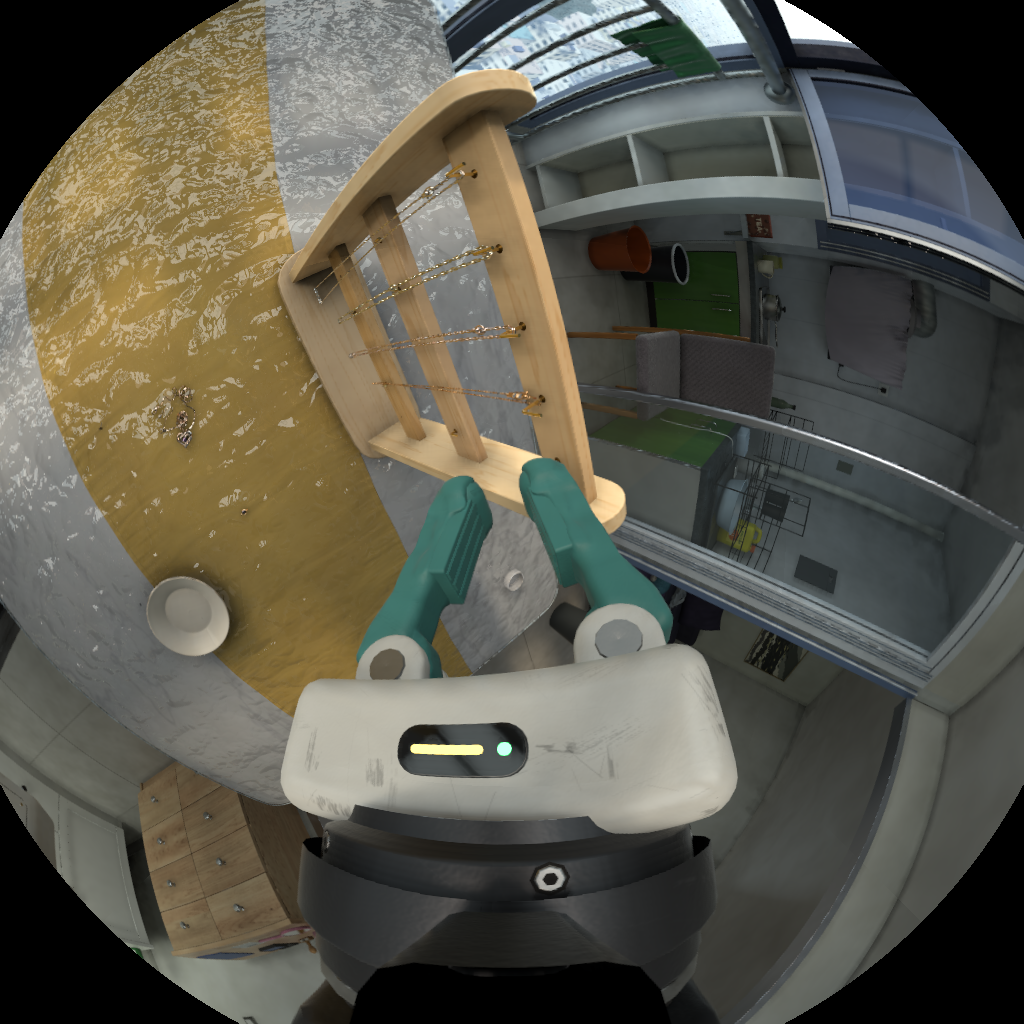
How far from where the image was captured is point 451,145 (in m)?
0.086

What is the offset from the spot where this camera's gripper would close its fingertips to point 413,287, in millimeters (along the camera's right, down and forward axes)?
(-52, -118, 38)

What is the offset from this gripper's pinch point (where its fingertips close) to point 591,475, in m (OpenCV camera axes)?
(0.045, -0.013, 0.060)

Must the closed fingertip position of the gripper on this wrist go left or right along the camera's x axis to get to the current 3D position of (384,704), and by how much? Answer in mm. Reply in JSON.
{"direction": "left", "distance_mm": 18}

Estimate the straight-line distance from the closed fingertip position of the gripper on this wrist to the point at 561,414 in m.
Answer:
0.060

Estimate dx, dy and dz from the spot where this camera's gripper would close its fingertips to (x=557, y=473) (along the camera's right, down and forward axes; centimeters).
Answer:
(1.6, -0.5, -1.7)

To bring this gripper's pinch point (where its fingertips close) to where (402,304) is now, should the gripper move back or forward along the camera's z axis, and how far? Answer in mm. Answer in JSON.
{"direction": "forward", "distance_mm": 70}

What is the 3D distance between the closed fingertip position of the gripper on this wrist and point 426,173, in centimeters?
18.4

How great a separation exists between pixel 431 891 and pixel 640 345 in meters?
1.543

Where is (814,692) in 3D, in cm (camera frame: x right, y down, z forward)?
(364.7, 217.6, 268.1)

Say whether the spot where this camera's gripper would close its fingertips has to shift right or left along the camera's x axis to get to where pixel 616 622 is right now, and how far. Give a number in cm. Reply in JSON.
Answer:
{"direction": "right", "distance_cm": 2.3}

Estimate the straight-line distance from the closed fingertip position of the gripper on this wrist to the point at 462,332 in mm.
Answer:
93

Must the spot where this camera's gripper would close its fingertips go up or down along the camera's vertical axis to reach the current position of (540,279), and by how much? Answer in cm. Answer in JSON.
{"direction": "up", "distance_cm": 8.5}

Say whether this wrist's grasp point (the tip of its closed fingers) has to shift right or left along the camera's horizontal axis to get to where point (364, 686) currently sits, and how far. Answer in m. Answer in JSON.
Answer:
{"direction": "left", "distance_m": 0.023}

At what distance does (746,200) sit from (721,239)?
96.5 centimetres

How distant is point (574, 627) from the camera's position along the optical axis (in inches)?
85.14

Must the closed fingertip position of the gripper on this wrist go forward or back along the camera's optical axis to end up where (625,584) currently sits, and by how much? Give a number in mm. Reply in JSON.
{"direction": "back", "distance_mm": 50}

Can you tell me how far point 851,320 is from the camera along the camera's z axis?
1101 millimetres

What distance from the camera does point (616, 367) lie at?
1906 millimetres

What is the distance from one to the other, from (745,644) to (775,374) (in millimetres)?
3108
